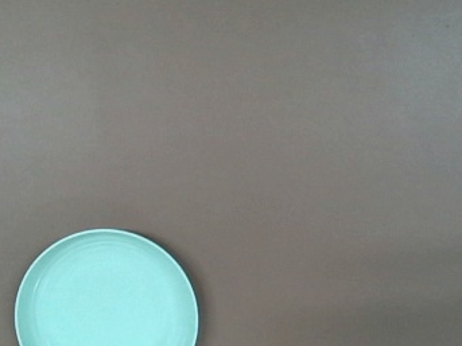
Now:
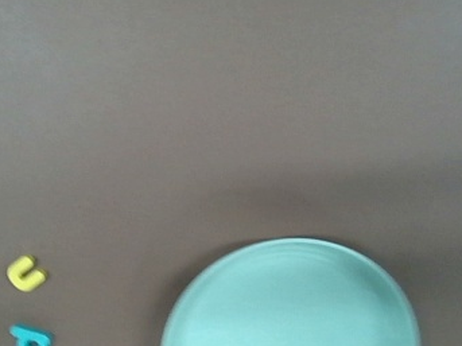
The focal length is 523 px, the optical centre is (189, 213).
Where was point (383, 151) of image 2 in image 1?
[166, 168]
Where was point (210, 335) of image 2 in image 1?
[53, 304]
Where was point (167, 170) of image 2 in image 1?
[18, 185]
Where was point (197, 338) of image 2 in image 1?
[43, 305]
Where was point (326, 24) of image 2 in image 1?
[120, 84]
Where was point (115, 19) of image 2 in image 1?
out of view
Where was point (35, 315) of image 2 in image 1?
out of view
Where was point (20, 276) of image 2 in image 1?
out of view
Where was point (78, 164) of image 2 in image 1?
out of view
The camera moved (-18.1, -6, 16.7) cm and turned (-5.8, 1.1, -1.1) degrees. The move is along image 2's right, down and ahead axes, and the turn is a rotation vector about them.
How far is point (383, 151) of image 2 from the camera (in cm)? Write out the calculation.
Same point in image 1: (166, 168)
Lens distortion: small
Without the rotation = (166, 168) rotated by (5.8, -1.1, 1.1) degrees = (157, 113)
Parallax in x = 157 - 383 = -226 px
Pixels from centre = 157 - 189 = -32 px
Depth = (focal length * move right - pixels from centre * move ahead) / parallax = (523 * (-18.1) - (-32) * 16.7) / (-226) = (-9466.3 - (-534.4)) / (-226) = -8931.9 / (-226) = 39.5 cm
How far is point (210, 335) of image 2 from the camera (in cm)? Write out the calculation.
Same point in image 1: (53, 304)
Lens distortion: small
Without the rotation = (53, 304) rotated by (5.8, -1.1, 1.1) degrees = (43, 248)
Parallax in x = 43 - 210 = -167 px
Pixels from centre = 43 - 189 = -146 px
Depth = (focal length * move right - pixels from centre * move ahead) / parallax = (523 * (-18.1) - (-146) * 16.7) / (-167) = (-9466.3 - (-2438.2)) / (-167) = -7028.1 / (-167) = 42.1 cm
